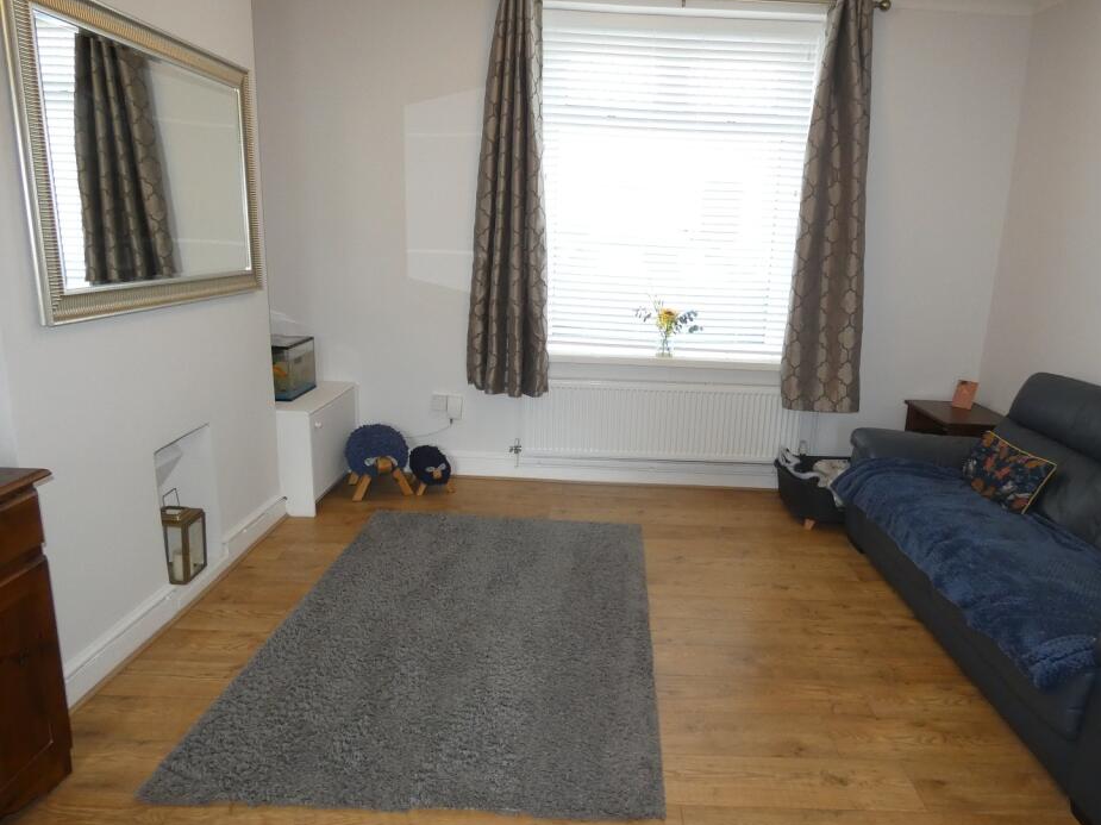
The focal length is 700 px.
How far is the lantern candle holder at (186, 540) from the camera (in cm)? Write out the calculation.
Endpoints: (179, 505), (186, 584)
Physical span: about 32.1 cm
Span in the image = sqrt((186 - 179)^2 + (584 - 505)^2) = 79 px
Depth = focal length * physical span / span in the image = 700 * 32.1 / 79 = 284.4 cm
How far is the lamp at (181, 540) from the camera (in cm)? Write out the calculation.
Endpoints: (179, 505), (187, 584)
Physical span: about 32.1 cm
Span in the image = sqrt((187 - 179)^2 + (584 - 505)^2) = 79 px
Depth = focal length * physical span / span in the image = 700 * 32.1 / 79 = 284.4 cm
